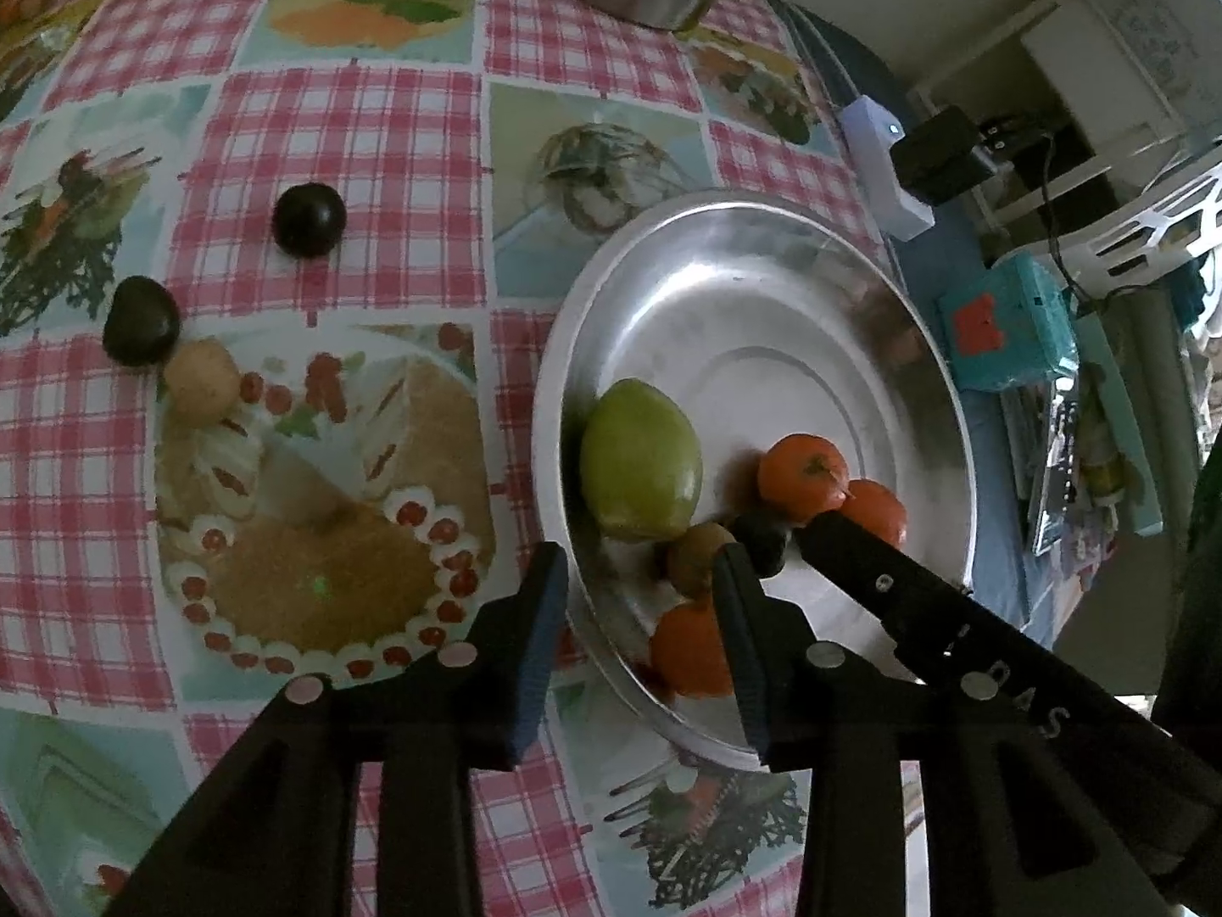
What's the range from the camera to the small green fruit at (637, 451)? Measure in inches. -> 6.0 inches
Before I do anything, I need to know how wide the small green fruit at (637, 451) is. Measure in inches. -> 1.5 inches
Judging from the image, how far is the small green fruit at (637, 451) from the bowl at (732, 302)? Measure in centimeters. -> 10.3 centimeters
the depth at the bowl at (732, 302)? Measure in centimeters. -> 22.2 centimeters
